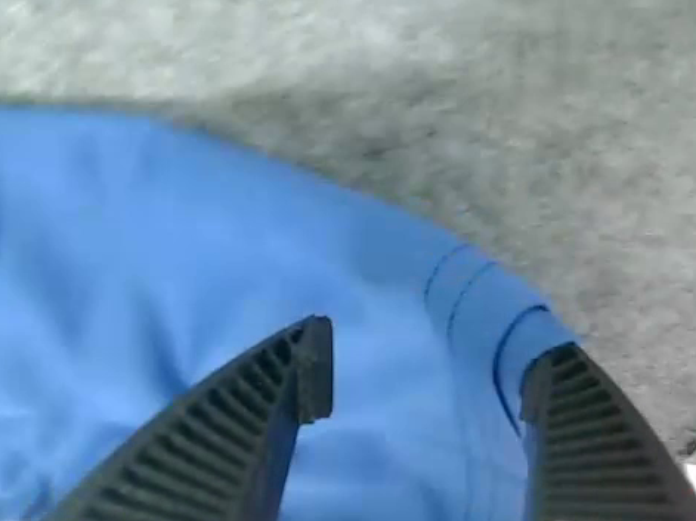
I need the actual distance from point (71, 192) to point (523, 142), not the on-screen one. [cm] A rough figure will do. 13 centimeters
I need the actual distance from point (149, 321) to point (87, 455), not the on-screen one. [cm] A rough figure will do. 5 centimeters
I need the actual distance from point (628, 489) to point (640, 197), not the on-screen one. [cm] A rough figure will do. 13 centimeters
